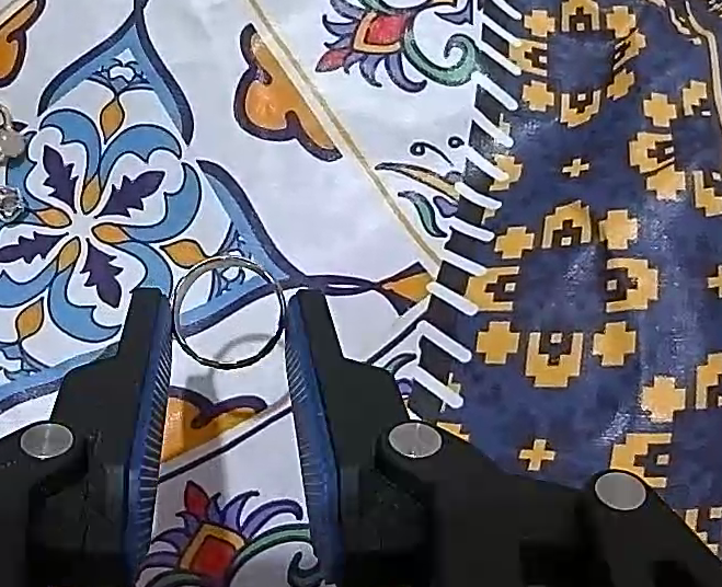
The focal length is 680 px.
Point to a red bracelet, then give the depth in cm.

No red bracelet in view

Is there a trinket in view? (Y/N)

Y

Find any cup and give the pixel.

Not in frame

